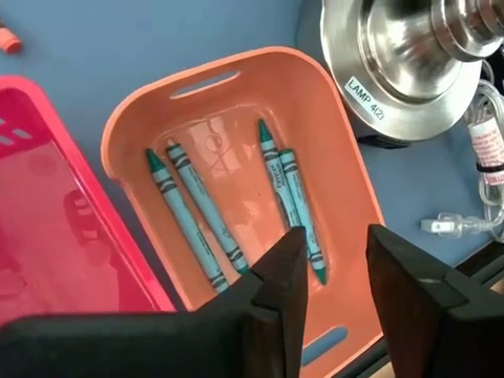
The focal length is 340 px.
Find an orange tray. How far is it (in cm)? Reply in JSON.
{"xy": [202, 106], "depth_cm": 18.4}
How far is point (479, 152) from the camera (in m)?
0.253
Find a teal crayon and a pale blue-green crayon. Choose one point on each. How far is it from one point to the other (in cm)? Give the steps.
Teal crayon: at (167, 185), depth ≈ 18.2 cm
Pale blue-green crayon: at (316, 258), depth ≈ 22.1 cm
Gap in the image plane ≈ 9.3 cm
Depth gap = 22.1 - 18.2 = 3.9 cm
Total distance = √(gap in the image plane² + depth gap²) = √(9.3² + 3.9²) = 10.1 cm
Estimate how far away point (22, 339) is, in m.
0.035
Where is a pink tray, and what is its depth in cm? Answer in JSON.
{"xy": [57, 261], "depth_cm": 16.9}
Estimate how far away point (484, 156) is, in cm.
25.2
